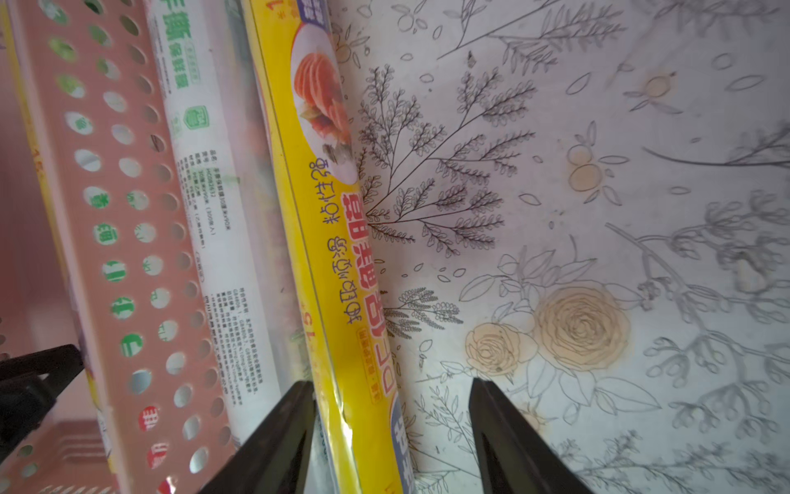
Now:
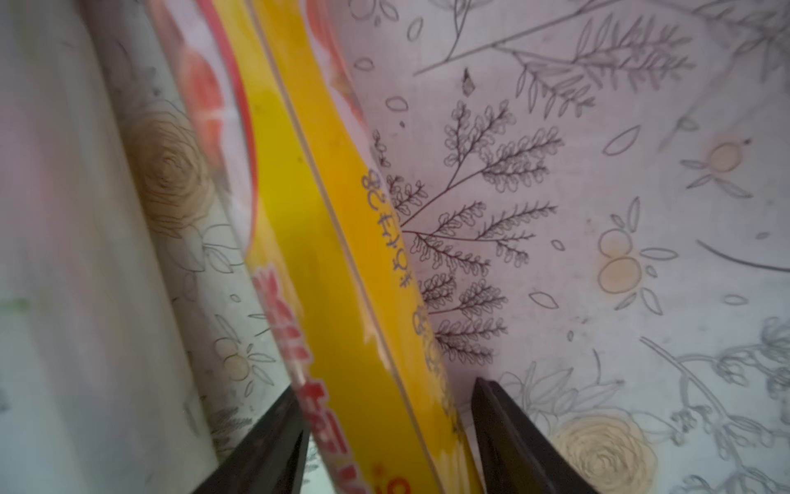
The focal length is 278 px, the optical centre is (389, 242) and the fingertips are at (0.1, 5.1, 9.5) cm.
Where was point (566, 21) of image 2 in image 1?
[533, 13]
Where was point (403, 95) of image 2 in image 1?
[431, 72]
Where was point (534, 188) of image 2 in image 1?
[518, 121]
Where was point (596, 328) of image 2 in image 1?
[571, 218]
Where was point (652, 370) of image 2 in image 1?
[618, 249]
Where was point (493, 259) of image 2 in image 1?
[492, 173]
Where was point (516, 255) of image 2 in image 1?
[508, 169]
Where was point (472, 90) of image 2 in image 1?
[474, 64]
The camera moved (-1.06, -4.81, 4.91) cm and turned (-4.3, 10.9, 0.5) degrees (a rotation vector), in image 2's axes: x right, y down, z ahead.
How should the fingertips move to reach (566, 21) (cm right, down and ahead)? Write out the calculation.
In image 1: (533, 13)
Lens distortion: small
Without the rotation = (533, 13) rotated by (4.3, -10.9, -0.5) degrees = (476, -5)
Shift in x = 476 - 566 = -90 px
Pixels from centre = 476 - 389 = 87 px
Depth = (focal length * move right - pixels from centre * move ahead) / shift = (278 * (-1.06) - 87 * 4.91) / (-90) = (-294.68 - 427.17) / (-90) = -721.85 / (-90) = 8.0 cm
Right of the camera ~ 5.1 cm
Down from the camera ~ -6.0 cm
From the fingertips = (right, down, depth) - fingertips = (5.1, -6.0, 8.0) - (0.1, 5.1, 9.5) = (5.0, -11.1, -1.5) cm
Between the fingers? no
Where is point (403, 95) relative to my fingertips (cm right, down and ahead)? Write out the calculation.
In image 1: (431, 72)
Lens distortion: small, but non-square pixels can throw off triangulation
Depth ~ 8.7 cm
Right of the camera ~ 0.4 cm
Down from the camera ~ -4.3 cm
From the fingertips = (right, down, depth) - fingertips = (0.4, -4.3, 8.7) - (0.1, 5.1, 9.5) = (0.3, -9.4, -0.8) cm
Between the fingers? no
